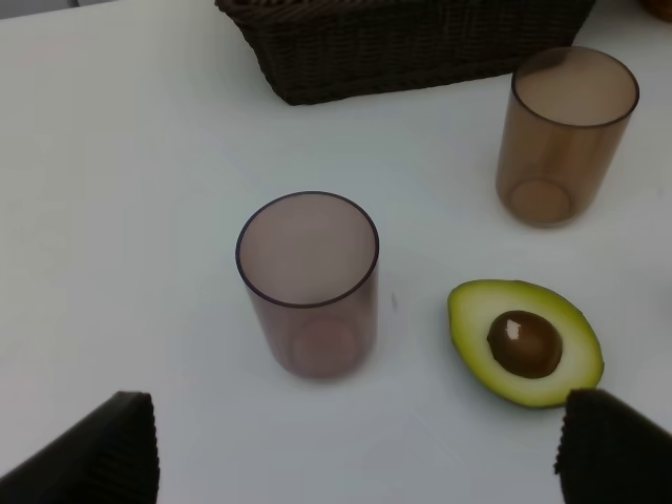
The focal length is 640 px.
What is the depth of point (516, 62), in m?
0.514
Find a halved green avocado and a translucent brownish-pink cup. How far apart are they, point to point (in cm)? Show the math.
Halved green avocado: pixel (481, 305), depth ≈ 36.9 cm
Translucent brownish-pink cup: pixel (307, 249), depth ≈ 37.3 cm
Offset across the image ≈ 10.6 cm
Depth offset = 37.3 − 36.9 = 0.4 cm
Distance = √(offset across the image² + depth offset²) = √(10.6² + 0.4²) = 10.6 cm
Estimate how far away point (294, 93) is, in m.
0.508
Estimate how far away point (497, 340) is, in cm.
34.8
